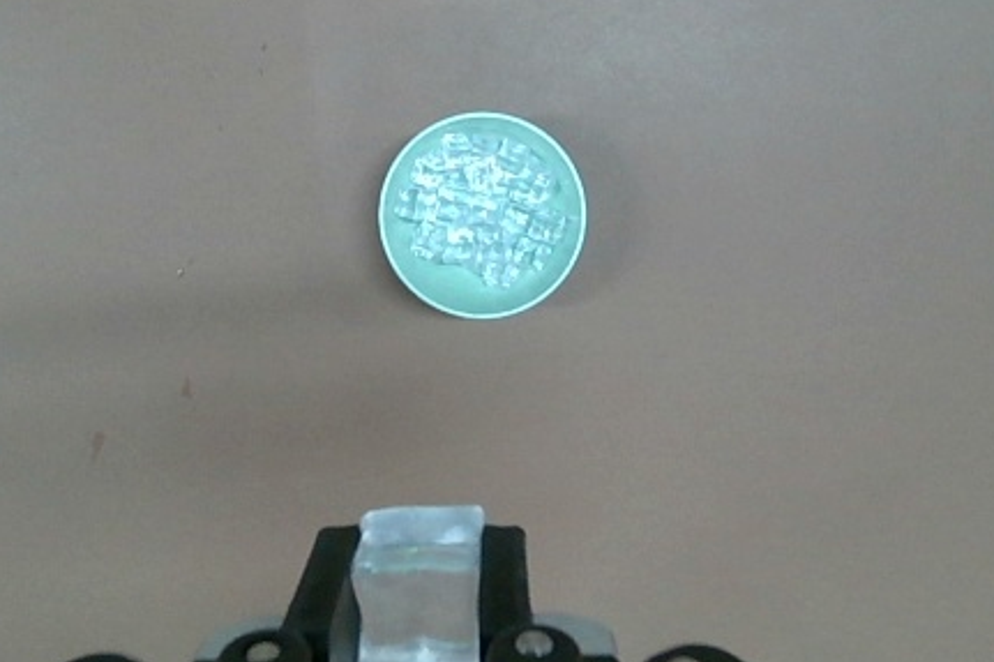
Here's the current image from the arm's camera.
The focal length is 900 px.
Tell me the distance from the viewpoint to the ice @ (418, 557). Reply in plain English.
Answer:
It's roughly 5.7 inches from the lens.
Tell me the distance from the viewpoint to the pale green bowl @ (455, 291). Reply in plain English.
Answer:
It's roughly 23.7 inches from the lens.
Would you say the pale green bowl @ (455, 291) is wider than 12 inches?
Answer:
No
